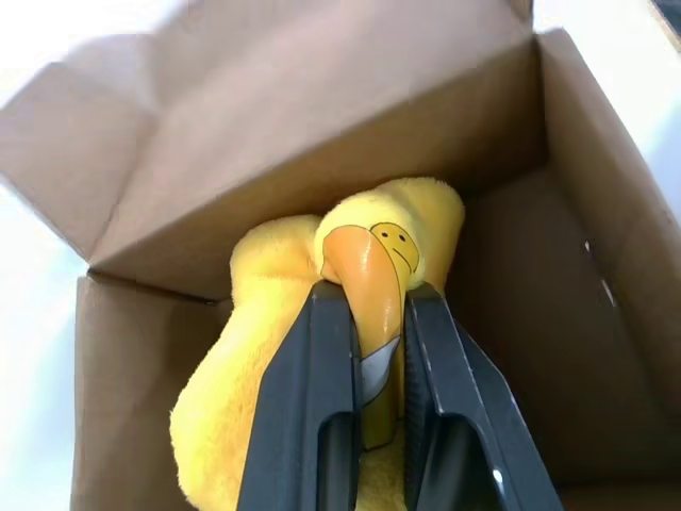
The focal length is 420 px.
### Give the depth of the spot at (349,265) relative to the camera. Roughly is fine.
8 cm

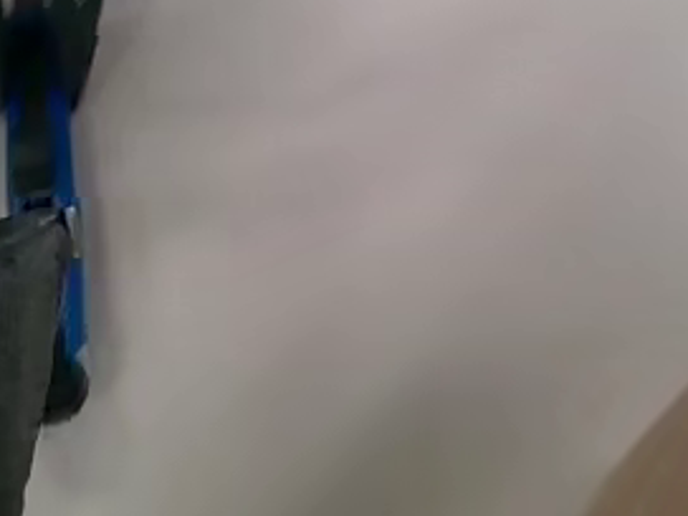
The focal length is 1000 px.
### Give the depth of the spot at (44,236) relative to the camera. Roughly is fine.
9 cm

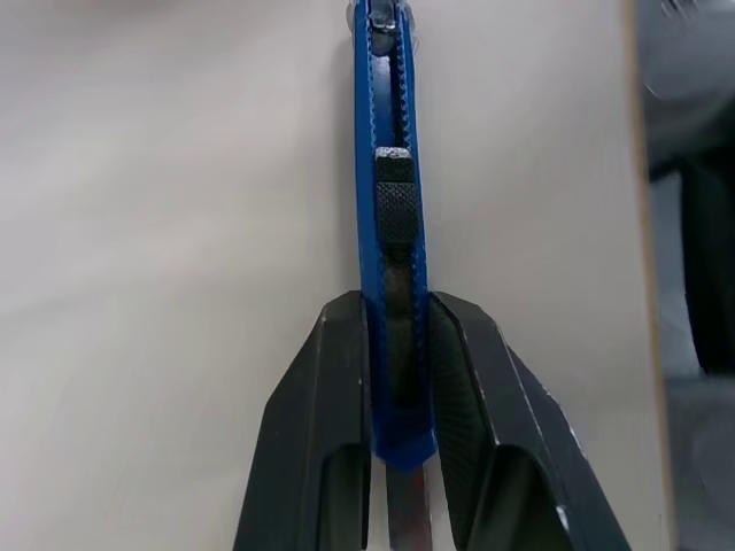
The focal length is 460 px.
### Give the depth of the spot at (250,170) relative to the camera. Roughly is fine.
11 cm

